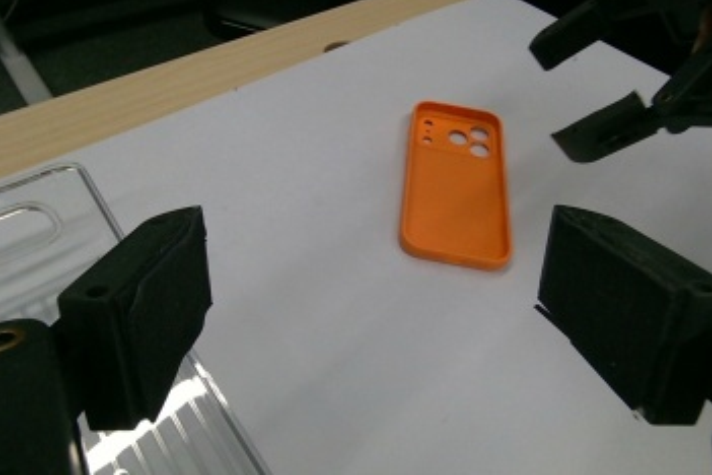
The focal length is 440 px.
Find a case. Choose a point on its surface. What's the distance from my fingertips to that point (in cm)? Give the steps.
Where the fingertips would meet: pixel (387, 239), depth ≈ 11.2 cm
Case: pixel (457, 187), depth ≈ 33.3 cm
Forward = object depth - fingertip depth = 33.3 - 11.2 = 22.1 cm
Right of the fingertips ≈ 7.3 cm
Down from the fingertips ≈ -3.5 cm
Total distance = √(forward² + right² + down²) = √(22.1² + 7.3² + (-3.5)²) = 23.5 cm
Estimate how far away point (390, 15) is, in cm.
52.9
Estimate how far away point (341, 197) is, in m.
0.316
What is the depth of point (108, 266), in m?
0.074
